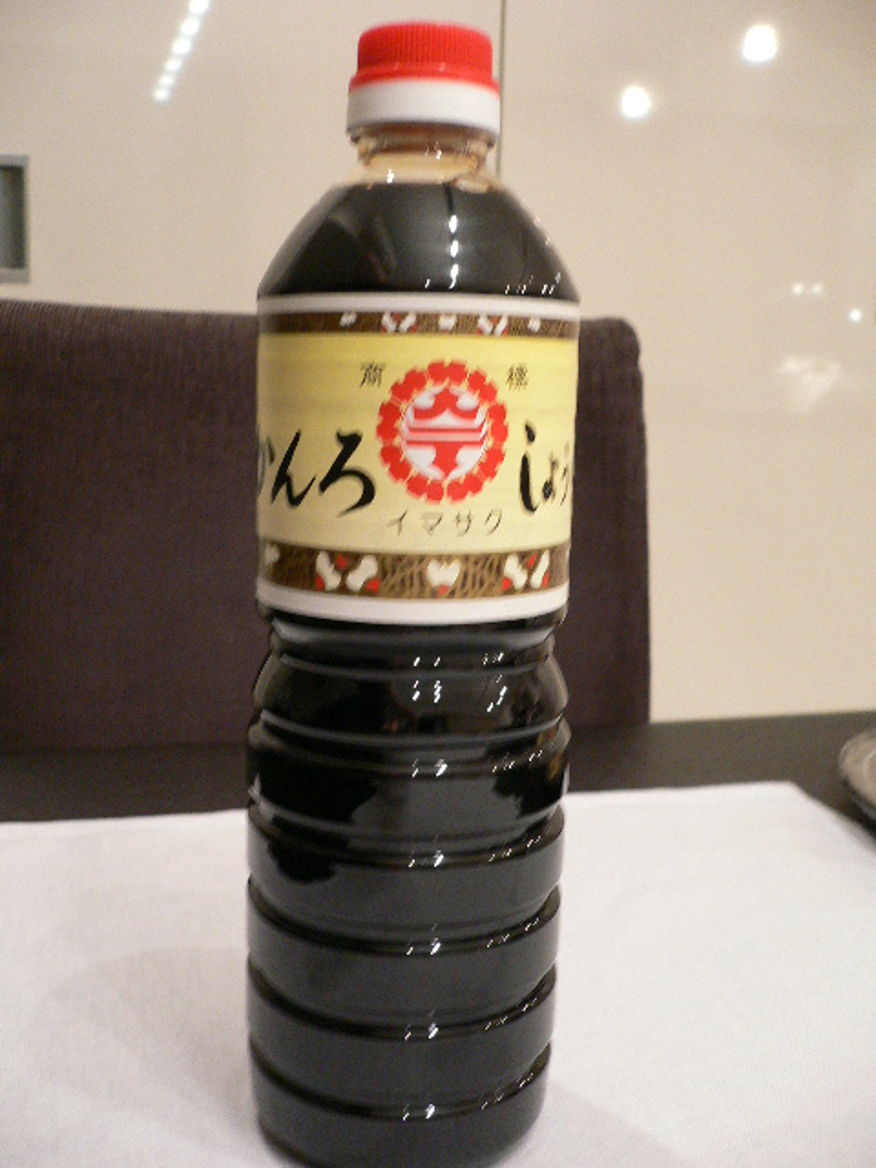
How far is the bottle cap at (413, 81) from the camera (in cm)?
27.8
